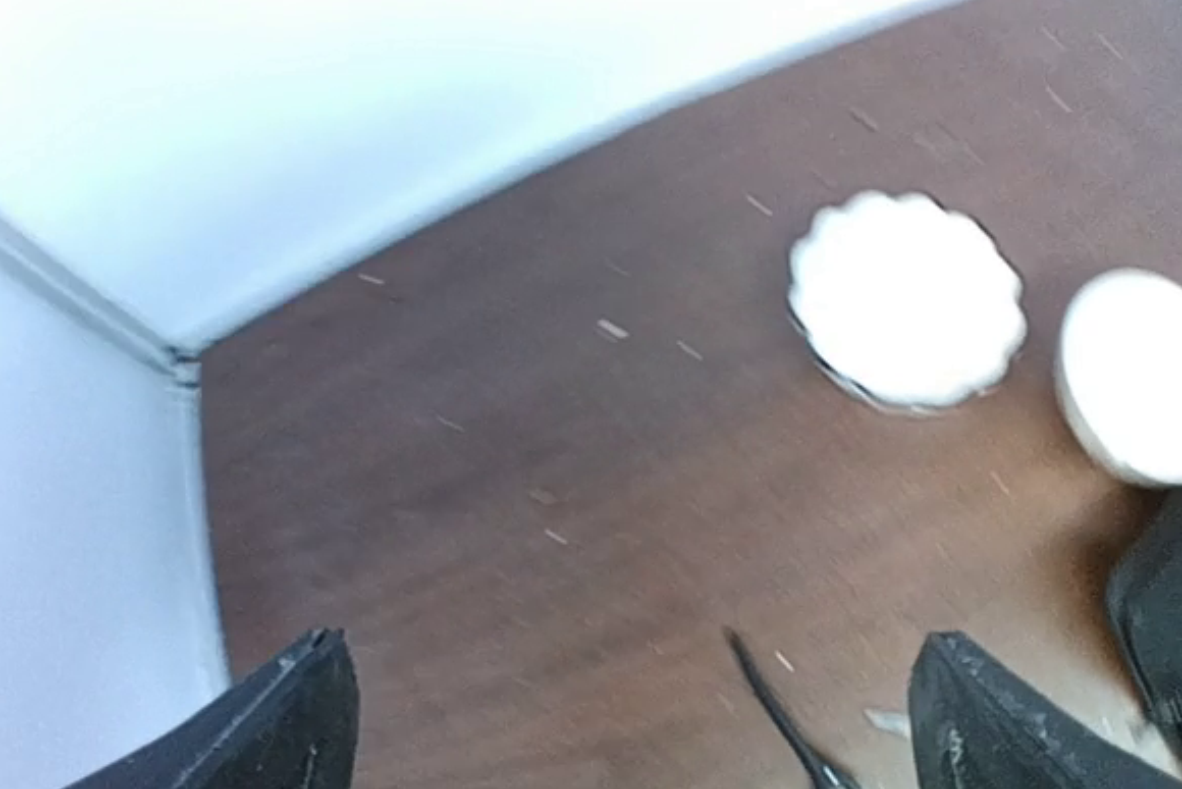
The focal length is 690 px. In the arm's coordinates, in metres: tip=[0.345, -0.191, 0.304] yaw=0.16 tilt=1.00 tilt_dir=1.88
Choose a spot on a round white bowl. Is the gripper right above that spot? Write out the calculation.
Round white bowl: pixel (1154, 376)
Spot straight below the gripper: (747, 700)
Error right in the picture: about 0.243 m
Error up in the picture: about 0.133 m
Picture right, in the arm's axes = (cos(yaw), sin(yaw)) = (cos(0.16), sin(0.16)) = (0.987, 0.159)
Picture up, in the arm's axes = (-sin(yaw), cos(yaw)) = (-0.159, 0.987)
Move = error right * picture right + error up * picture up = 0.243 * (0.987, 0.159) + 0.133 * (-0.159, 0.987) = (0.219, 0.170) m
New position = tip + move = (0.345, -0.191) + (0.219, 0.170) = (0.564, -0.021) m
Length of the move = sqrt(0.219^2 + 0.170^2) = 0.277 m
Lined up (within 0.02 m)? 0.277 >= 0.02, so no
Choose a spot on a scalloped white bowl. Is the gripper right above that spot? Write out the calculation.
Scalloped white bowl: pixel (905, 302)
Spot straight below the gripper: (747, 700)
Error right in the picture: about 0.112 m
Error up in the picture: about 0.214 m
Picture right, in the arm's axes = (cos(yaw), sin(yaw)) = (cos(0.16), sin(0.16)) = (0.987, 0.159)
Picture up, in the arm's axes = (-sin(yaw), cos(yaw)) = (-0.159, 0.987)
Move = error right * picture right + error up * picture up = 0.112 * (0.987, 0.159) + 0.214 * (-0.159, 0.987) = (0.077, 0.229) m
New position = tip + move = (0.345, -0.191) + (0.077, 0.229) = (0.422, 0.038) m
Length of the move = sqrt(0.077^2 + 0.229^2) = 0.242 m
Lined up (within 0.02 m)? 0.242 >= 0.02, so no
